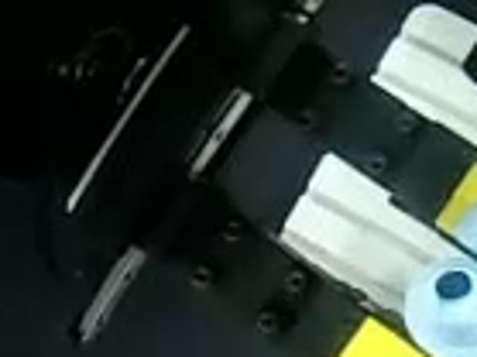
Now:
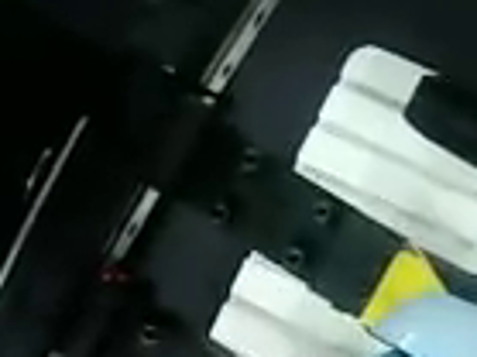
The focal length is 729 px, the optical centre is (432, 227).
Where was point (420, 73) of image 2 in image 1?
out of view
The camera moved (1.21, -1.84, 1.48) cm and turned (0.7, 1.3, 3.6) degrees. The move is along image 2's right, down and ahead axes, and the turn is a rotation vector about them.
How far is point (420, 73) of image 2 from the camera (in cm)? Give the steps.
Same point in image 1: out of view, so can't triangulate
Depth ≈ 29.3 cm
